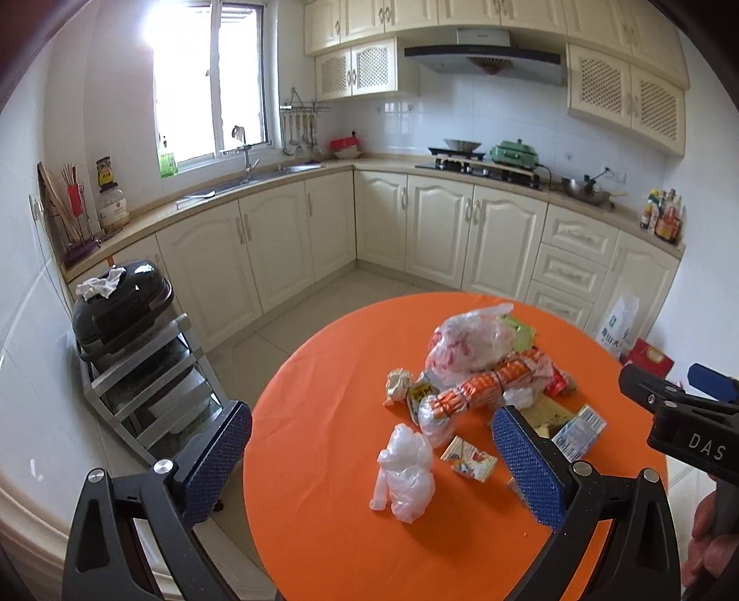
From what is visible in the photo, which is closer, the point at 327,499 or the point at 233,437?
the point at 233,437

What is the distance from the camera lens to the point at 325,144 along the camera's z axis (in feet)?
6.770

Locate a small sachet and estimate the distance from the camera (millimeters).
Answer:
[468,457], 301 millimeters

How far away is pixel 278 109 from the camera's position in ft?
5.149

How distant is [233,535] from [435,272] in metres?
1.796

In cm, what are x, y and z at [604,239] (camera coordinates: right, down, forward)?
(122.3, -44.2, 109.5)

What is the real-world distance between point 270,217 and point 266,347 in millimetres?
693

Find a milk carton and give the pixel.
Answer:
(578, 429)

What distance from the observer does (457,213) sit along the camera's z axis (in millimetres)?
1531

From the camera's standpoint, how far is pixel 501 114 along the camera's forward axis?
4.705 feet

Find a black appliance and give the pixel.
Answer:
[120, 305]

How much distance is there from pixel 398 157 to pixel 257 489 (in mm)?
2332

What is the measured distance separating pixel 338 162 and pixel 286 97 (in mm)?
683

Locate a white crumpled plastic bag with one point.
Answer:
[406,476]

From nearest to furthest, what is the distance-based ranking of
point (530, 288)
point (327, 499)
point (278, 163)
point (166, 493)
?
1. point (166, 493)
2. point (327, 499)
3. point (530, 288)
4. point (278, 163)

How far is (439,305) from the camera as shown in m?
0.594

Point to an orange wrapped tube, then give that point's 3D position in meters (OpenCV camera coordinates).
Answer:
[481,392], at (0.133, 0.083, 0.325)

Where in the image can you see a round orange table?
(324,531)

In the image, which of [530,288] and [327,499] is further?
[530,288]

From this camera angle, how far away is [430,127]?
1.770 m

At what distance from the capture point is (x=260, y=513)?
0.884 feet

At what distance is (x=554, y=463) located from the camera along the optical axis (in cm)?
6.8

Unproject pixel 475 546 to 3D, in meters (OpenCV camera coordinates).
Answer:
(0.116, 0.246, 0.234)
